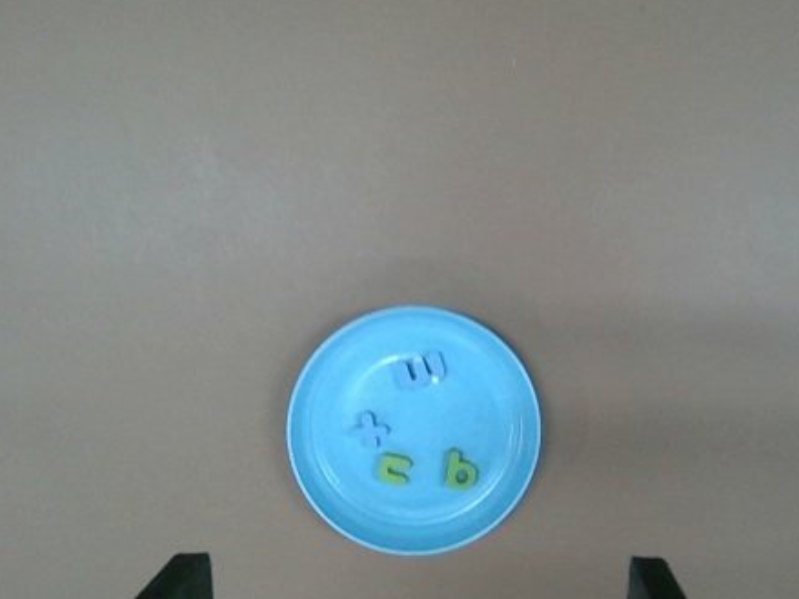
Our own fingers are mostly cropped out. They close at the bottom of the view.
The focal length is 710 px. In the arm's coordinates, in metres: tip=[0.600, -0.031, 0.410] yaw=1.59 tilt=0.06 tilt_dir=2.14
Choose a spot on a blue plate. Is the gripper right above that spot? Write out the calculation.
Blue plate: at (415, 405)
Where the gripper would land: (424, 380)
Offset right in the image ≈ -0.008 m
Offset up in the image ≈ -0.020 m
Image right, in the arm's axes = (cos(yaw), sin(yaw)) = (cos(1.59), sin(1.59)) = (-0.019, 1.000)
Image up, in the arm's axes = (-sin(yaw), cos(yaw)) = (-1.000, -0.019)
Move = offset right · image right + offset up · image up = -0.008 · (-0.019, 1.000) + (-0.020) · (-1.000, -0.019) = (0.020, -0.008) m
New position = tip + move = (0.600, -0.031) + (0.020, -0.008) = (0.620, -0.039) m
Length of the move = √(0.020² + (-0.008)²) = 0.022 m
Lined up (within 0.02 m)? 0.022 ≥ 0.02, so no
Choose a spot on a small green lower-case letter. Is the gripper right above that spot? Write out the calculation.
Small green lower-case letter: at (461, 472)
Where the gripper would land: (424, 380)
Offset right in the image ≈ 0.028 m
Offset up in the image ≈ -0.078 m
Image right, in the arm's axes = (cos(yaw), sin(yaw)) = (cos(1.59), sin(1.59)) = (-0.019, 1.000)
Image up, in the arm's axes = (-sin(yaw), cos(yaw)) = (-1.000, -0.019)
Move = offset right · image right + offset up · image up = 0.028 · (-0.019, 1.000) + (-0.078) · (-1.000, -0.019) = (0.077, 0.029) m
New position = tip + move = (0.600, -0.031) + (0.077, 0.029) = (0.677, -0.002) m
Length of the move = √(0.077² + 0.029²) = 0.082 m
Lined up (within 0.02 m)? 0.082 ≥ 0.02, so no
